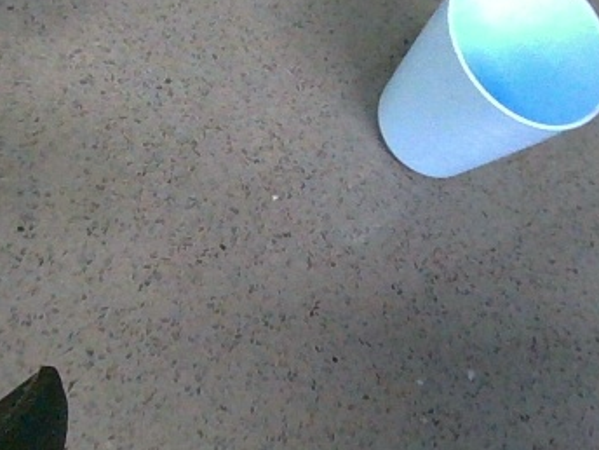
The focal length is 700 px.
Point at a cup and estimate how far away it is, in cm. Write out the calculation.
Pixel: (509, 67)
Edges: (380, 103), (597, 16)
Apparent size = √((597 − 380)² + (103 − 16)²) = 234 px
Physical size ≈ 9.7 cm
Distance from the camera = focal length × physical size / apparent size = 700 × 9.7 / 234 = 29.0 cm
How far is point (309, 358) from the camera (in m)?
0.292
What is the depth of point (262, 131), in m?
0.317
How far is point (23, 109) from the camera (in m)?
0.283
